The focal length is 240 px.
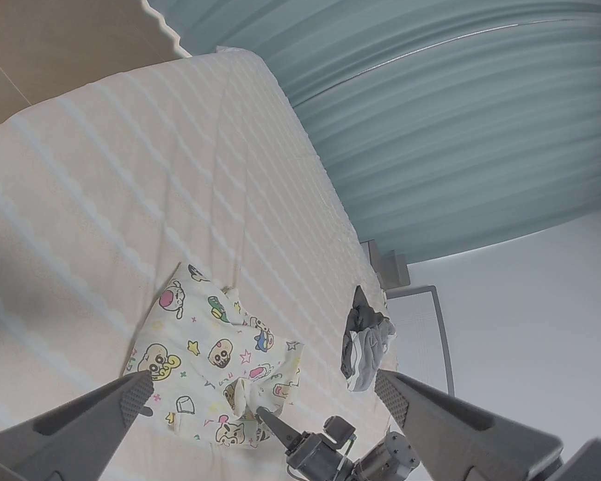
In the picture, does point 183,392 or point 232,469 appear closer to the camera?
point 183,392

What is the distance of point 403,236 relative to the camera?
200.2 cm

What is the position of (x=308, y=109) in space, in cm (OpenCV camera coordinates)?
(6.6, -77.6, 134.5)

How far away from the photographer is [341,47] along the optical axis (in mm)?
1086

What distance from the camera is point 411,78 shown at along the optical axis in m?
1.146

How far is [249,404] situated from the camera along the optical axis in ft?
1.068

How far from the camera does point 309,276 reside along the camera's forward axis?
0.751 metres

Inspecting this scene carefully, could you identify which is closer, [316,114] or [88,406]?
[88,406]

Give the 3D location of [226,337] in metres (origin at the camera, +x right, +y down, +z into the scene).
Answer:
(-0.106, 0.141, 0.318)

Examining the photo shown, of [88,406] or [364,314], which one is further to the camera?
[364,314]

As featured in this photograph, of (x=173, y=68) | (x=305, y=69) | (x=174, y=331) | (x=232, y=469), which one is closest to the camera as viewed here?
(x=174, y=331)

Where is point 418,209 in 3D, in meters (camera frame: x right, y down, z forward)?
(0.907, -0.241, 1.766)

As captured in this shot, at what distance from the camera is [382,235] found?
2.027m

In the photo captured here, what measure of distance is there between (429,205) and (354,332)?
1274mm

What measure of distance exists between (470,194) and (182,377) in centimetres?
202.5

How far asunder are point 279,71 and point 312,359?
1.409m

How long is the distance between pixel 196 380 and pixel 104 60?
1.232 metres

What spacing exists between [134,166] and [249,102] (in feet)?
1.795

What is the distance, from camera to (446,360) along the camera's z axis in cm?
145.1

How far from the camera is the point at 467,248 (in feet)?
6.502

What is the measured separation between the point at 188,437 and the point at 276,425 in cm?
12.4

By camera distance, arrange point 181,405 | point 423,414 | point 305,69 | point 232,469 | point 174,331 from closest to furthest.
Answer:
point 423,414 → point 181,405 → point 174,331 → point 232,469 → point 305,69

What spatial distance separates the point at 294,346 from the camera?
1.433 feet
